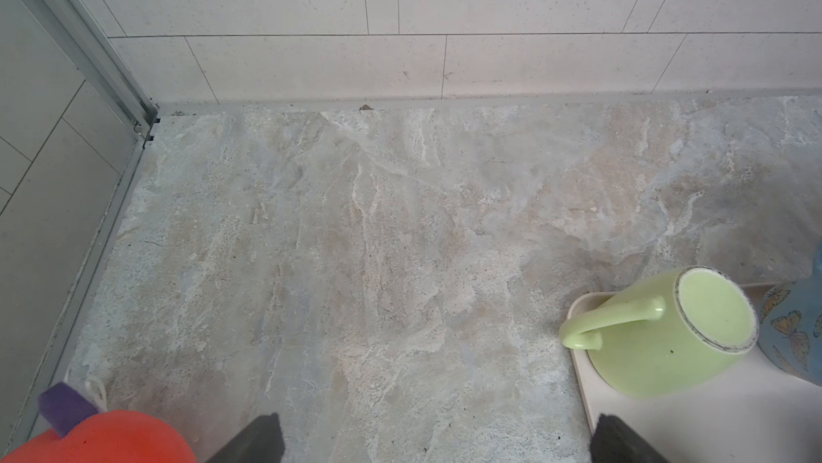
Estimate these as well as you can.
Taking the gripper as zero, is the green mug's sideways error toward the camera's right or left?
Right

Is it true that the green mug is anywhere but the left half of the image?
Yes

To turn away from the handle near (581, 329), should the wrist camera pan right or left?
Left

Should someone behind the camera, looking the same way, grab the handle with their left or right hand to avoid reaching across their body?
Right

